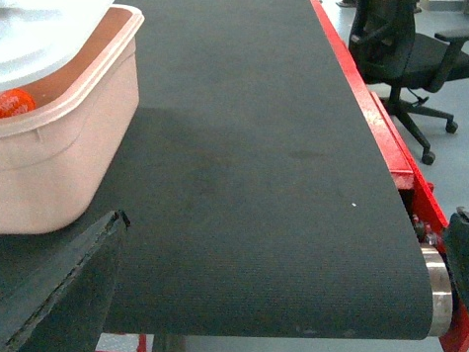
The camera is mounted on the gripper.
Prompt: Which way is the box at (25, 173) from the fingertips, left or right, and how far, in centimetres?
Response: left: 19 centimetres

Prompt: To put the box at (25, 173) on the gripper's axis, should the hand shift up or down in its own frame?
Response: down

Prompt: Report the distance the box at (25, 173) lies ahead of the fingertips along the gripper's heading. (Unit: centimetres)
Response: approximately 18 centimetres

